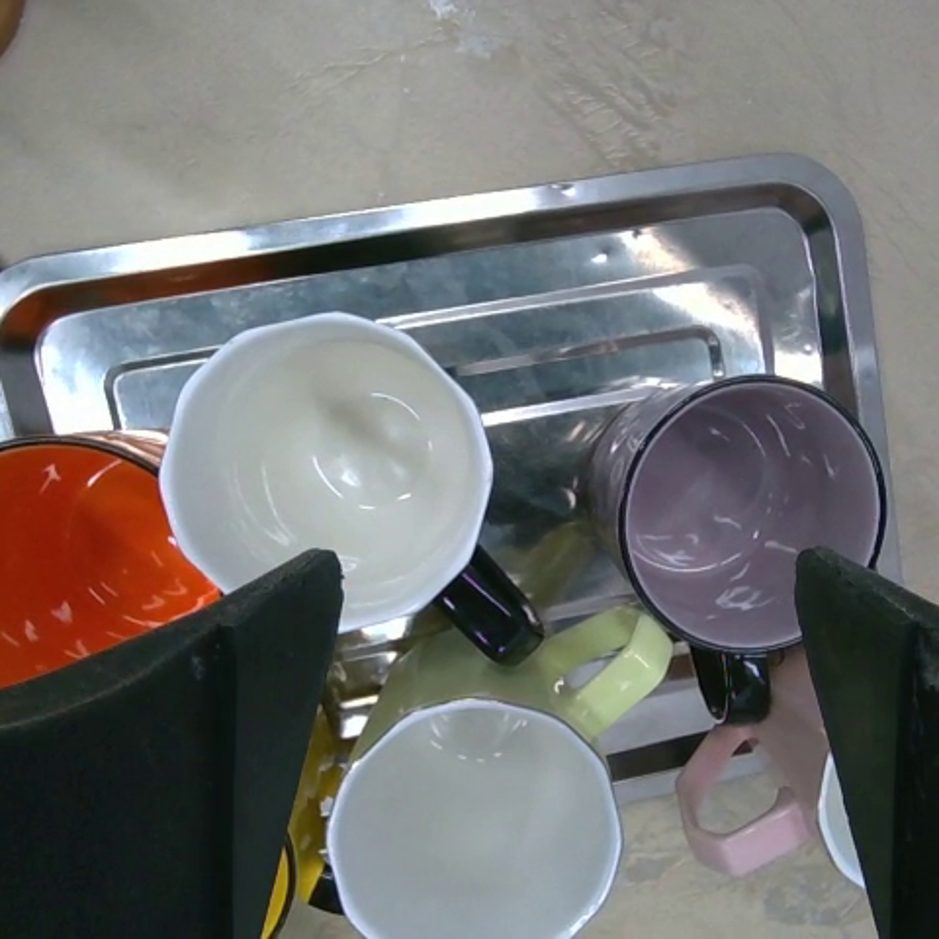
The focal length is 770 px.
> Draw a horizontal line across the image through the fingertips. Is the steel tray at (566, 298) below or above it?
The steel tray at (566, 298) appears above the fingertips in the image.
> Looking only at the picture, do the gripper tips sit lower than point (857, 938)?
No.
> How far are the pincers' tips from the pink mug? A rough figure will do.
Looks like 14 centimetres.
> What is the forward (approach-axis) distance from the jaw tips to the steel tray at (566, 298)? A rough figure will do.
17 centimetres forward.
